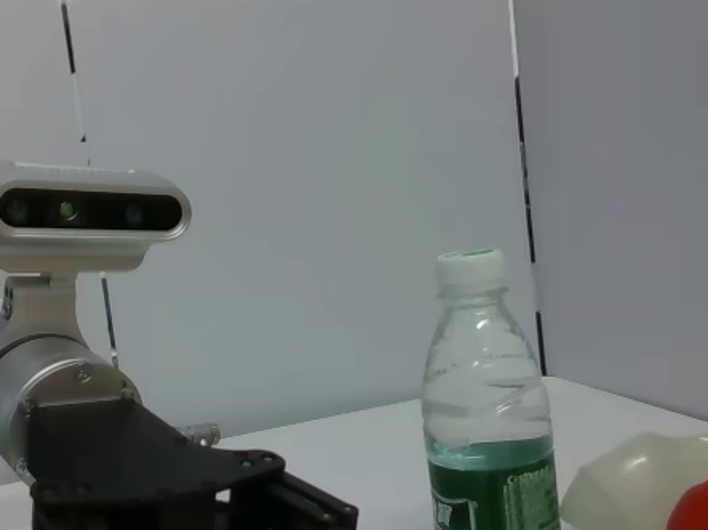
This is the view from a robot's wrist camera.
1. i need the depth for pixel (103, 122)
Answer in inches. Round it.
32 in.
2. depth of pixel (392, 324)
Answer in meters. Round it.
0.91 m.
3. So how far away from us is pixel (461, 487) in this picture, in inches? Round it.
17 in.
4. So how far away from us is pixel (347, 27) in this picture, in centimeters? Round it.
87 cm.
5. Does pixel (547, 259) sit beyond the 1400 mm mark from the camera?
No.
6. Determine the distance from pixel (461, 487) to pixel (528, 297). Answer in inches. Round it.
20 in.
